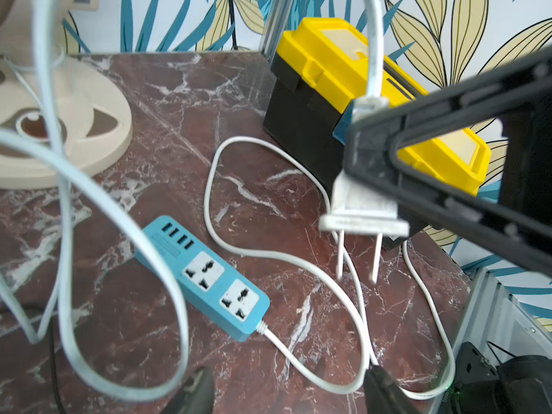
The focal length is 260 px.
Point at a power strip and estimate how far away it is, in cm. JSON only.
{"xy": [201, 275], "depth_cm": 28.4}
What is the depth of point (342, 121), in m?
0.384
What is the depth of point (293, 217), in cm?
42.3
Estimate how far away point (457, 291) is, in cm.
49.3
